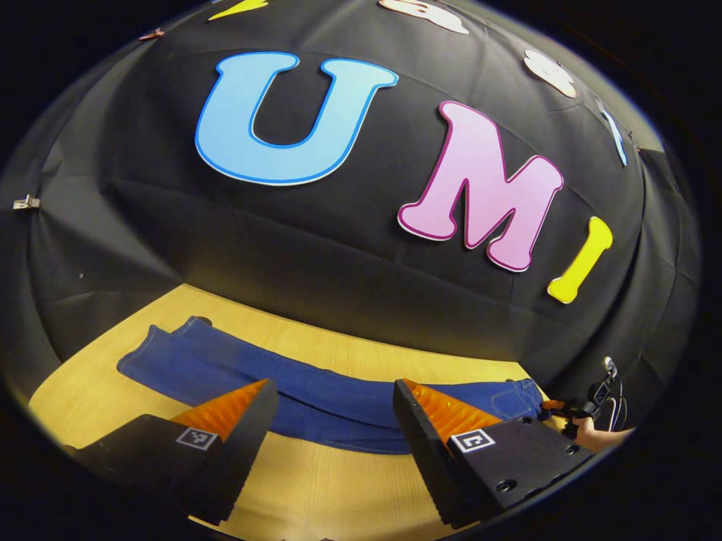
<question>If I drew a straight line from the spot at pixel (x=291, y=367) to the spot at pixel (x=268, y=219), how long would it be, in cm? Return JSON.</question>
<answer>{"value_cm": 32.0}</answer>
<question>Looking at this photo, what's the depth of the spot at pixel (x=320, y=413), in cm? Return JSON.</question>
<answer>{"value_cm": 32.7}</answer>
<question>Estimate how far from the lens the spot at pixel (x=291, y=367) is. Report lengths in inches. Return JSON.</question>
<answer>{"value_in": 16.1}</answer>
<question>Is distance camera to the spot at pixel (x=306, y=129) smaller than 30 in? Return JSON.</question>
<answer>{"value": true}</answer>
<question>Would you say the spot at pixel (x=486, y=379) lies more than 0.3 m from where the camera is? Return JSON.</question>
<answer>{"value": true}</answer>
